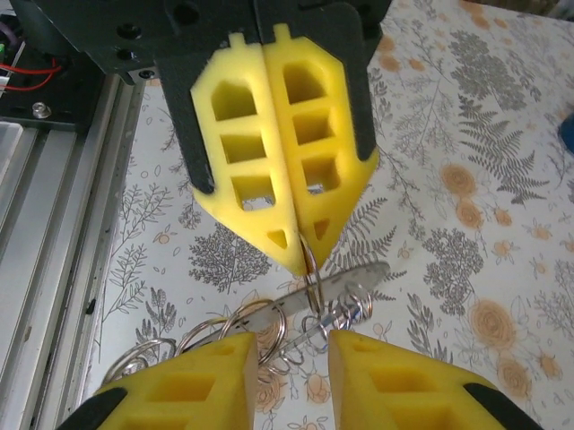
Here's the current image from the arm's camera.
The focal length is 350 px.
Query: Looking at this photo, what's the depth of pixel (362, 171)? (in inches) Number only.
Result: 3.8
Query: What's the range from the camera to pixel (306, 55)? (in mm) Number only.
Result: 87
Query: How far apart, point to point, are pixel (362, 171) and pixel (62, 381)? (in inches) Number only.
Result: 9.2
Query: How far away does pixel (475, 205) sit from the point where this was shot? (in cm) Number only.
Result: 35.2
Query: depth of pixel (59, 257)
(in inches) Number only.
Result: 9.9
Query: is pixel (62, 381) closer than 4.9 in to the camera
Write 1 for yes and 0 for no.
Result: 0
